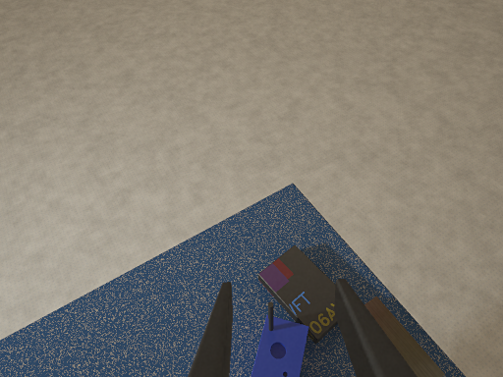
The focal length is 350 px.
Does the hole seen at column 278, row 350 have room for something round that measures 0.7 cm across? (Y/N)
Y
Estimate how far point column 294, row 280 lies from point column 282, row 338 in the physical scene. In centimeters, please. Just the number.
7.7
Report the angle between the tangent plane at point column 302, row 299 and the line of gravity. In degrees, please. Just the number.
90
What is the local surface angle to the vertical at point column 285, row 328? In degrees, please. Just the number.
90
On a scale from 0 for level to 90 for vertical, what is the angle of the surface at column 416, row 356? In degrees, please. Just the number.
0
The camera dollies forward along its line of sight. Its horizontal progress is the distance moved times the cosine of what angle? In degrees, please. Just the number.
53
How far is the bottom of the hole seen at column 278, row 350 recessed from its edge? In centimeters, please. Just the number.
0.7
